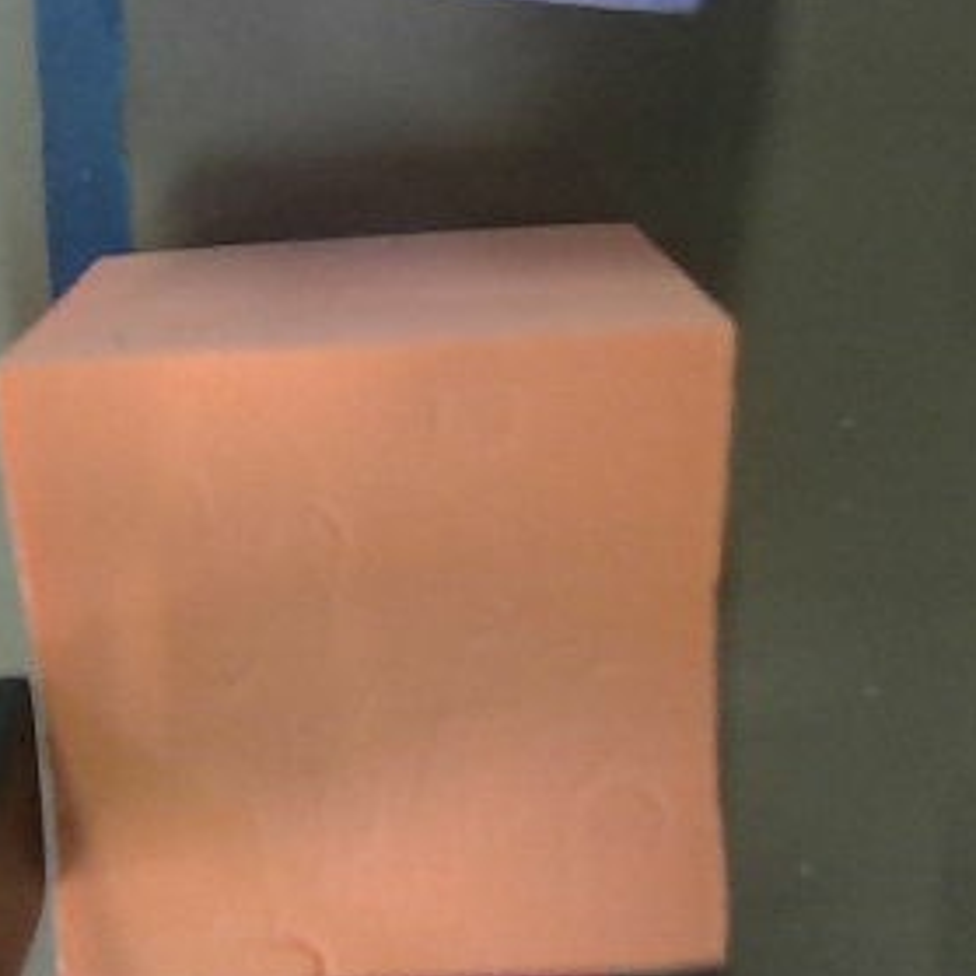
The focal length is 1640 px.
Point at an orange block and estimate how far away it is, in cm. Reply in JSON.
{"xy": [369, 505], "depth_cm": 13.5}
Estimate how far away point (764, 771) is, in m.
0.208
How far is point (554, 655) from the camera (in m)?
0.138
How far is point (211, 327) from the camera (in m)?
0.143
